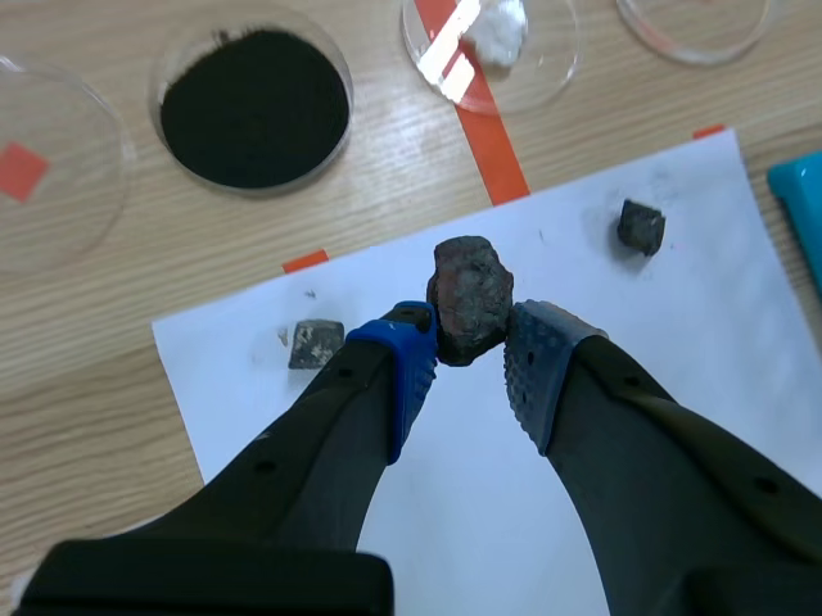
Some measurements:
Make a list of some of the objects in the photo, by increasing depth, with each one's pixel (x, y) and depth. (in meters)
- orange tape strip: [22, 170], 0.212 m
- clear petri dish: [66, 157], 0.215 m
- white paper sheet: [469, 519], 0.222 m
- black powder: [265, 108], 0.225 m
- orange tape strip: [317, 257], 0.225 m
- clear petri dish: [208, 28], 0.229 m
- orange tape strip: [497, 164], 0.243 m
- clear petri dish: [433, 31], 0.245 m

